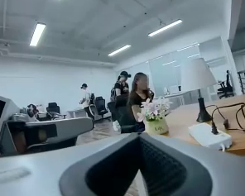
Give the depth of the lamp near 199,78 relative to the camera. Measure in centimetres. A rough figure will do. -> Somewhere near 56 centimetres.
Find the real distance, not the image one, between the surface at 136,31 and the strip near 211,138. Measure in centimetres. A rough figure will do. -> Somewhere around 515 centimetres.
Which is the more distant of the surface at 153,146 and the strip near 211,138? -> The strip near 211,138 sits farther back.
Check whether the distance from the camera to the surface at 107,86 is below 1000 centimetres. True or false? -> True
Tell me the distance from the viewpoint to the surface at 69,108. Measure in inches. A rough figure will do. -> 194 inches.
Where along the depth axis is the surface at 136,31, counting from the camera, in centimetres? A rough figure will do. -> The surface at 136,31 sits about 463 centimetres away.
